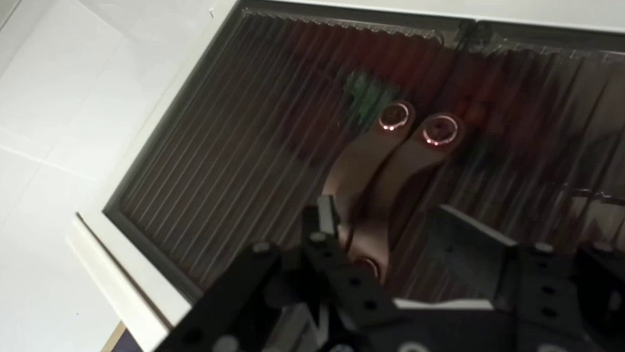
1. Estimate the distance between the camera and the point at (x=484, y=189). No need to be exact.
159 millimeters
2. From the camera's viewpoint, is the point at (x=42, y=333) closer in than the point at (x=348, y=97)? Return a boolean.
false
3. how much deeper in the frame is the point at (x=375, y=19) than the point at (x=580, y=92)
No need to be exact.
68 millimeters
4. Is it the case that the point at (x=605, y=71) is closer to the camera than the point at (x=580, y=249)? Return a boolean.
false
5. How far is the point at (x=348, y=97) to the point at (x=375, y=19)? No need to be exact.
52 millimeters
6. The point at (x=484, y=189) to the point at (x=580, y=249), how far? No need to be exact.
45 millimeters
